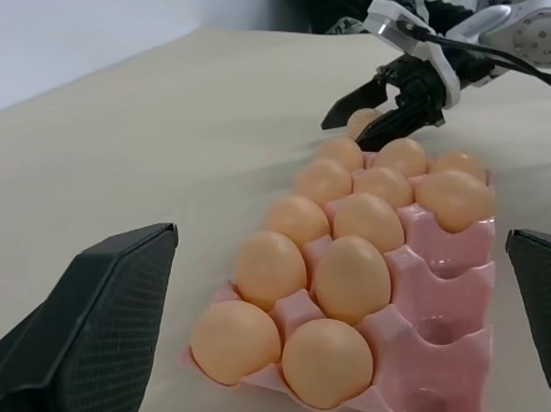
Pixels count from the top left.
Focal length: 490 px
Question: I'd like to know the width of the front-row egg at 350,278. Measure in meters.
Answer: approx. 0.038 m

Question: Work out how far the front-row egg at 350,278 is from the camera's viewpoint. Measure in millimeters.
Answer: approx. 241 mm

